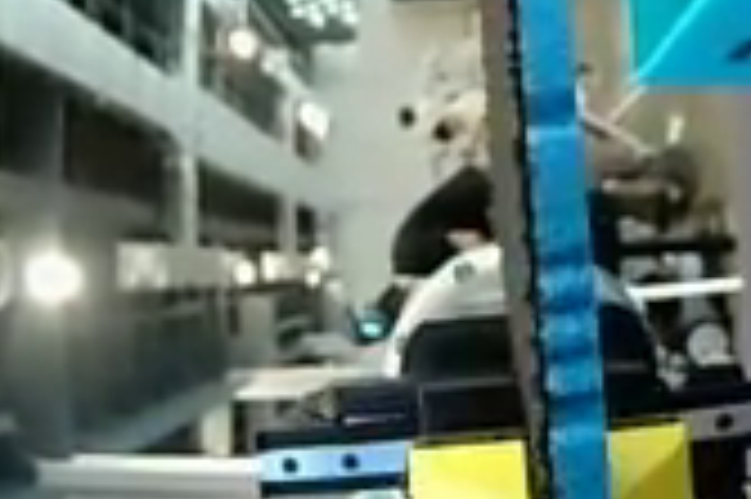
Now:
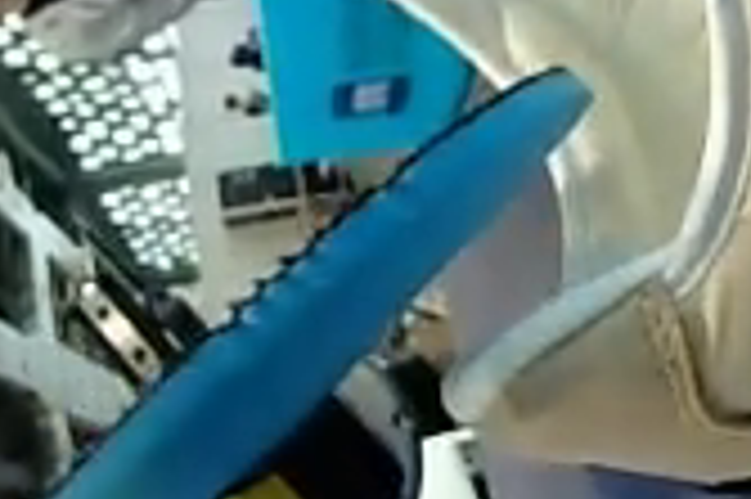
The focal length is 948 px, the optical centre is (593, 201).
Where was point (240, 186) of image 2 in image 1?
out of view
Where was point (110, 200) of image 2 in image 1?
out of view
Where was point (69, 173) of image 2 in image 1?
out of view
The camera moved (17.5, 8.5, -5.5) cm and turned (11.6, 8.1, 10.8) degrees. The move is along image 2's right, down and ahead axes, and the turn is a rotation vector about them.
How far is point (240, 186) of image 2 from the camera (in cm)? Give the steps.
Match in image 1: out of view, so can't triangulate
Estimated depth ≈ 712.2 cm
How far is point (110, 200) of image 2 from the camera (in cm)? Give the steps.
Match in image 1: out of view, so can't triangulate
Estimated depth ≈ 733.5 cm
